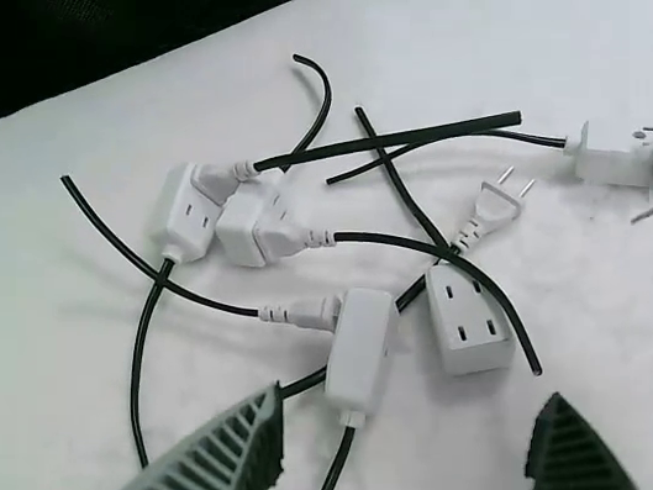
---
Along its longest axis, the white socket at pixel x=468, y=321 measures 44 mm.
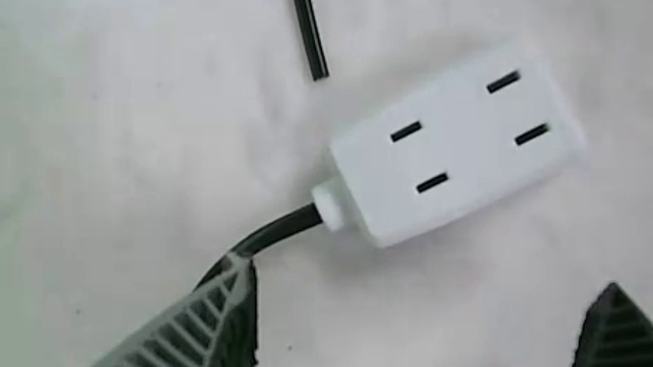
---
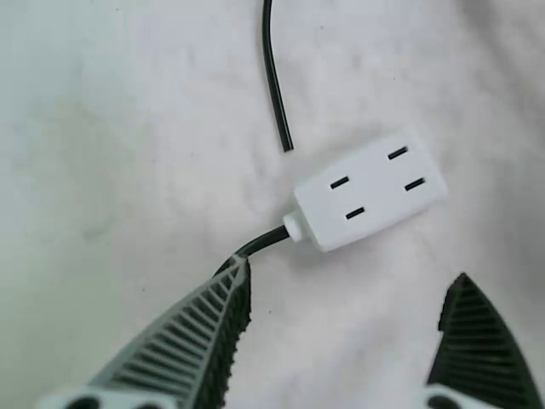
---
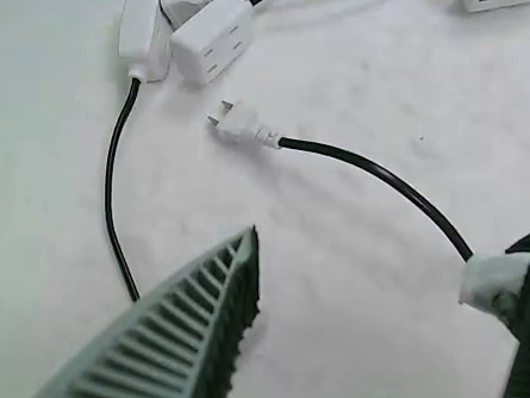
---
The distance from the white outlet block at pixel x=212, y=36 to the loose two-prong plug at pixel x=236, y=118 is 48 mm.
